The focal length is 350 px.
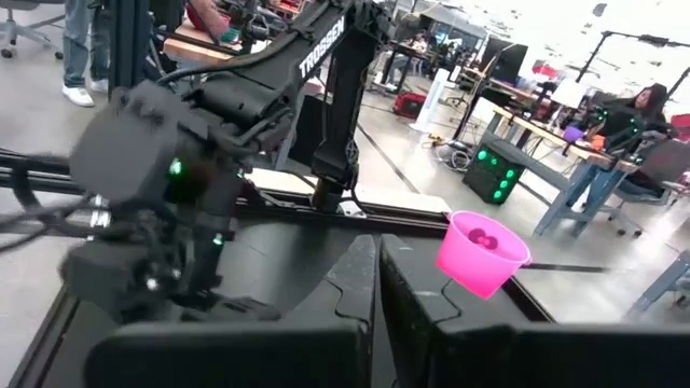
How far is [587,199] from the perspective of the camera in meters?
3.240

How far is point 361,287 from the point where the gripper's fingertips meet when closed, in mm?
40

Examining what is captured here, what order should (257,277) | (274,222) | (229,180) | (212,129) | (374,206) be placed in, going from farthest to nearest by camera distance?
(374,206), (274,222), (257,277), (229,180), (212,129)

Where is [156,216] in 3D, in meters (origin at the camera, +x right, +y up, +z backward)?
(-0.128, -0.016, -0.239)

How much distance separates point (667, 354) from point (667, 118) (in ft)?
13.700

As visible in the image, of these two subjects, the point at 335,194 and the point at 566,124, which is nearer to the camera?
the point at 335,194

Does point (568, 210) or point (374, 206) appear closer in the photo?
point (374, 206)

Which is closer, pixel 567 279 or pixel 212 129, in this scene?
pixel 212 129

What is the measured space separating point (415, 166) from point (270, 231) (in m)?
3.220

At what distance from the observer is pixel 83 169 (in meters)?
0.216

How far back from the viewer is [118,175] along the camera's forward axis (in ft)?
0.705

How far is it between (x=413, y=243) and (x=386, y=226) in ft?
0.215

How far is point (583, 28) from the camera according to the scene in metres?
4.021

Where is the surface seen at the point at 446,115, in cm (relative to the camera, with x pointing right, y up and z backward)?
(146.0, 107.8, -495.9)

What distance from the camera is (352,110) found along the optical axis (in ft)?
1.856

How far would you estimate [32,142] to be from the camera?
1.956 m

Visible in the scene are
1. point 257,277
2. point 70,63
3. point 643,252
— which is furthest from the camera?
point 643,252

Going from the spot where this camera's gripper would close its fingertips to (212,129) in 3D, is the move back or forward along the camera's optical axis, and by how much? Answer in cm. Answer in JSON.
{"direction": "forward", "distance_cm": 14.8}

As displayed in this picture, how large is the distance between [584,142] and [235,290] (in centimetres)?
335.4

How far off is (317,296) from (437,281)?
0.081 feet

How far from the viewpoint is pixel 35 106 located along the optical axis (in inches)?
91.23

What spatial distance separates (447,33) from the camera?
4818 millimetres

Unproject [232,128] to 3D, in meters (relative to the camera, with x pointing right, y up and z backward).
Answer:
(-0.089, 0.051, -0.281)

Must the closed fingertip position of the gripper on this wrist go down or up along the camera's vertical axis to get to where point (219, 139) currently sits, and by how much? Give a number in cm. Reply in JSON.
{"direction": "up", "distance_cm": 5.7}

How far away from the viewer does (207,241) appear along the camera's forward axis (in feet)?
0.907

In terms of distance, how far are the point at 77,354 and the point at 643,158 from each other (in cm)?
427.3

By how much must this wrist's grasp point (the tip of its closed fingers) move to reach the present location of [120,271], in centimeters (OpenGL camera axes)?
(-15.2, -3.1, -11.1)
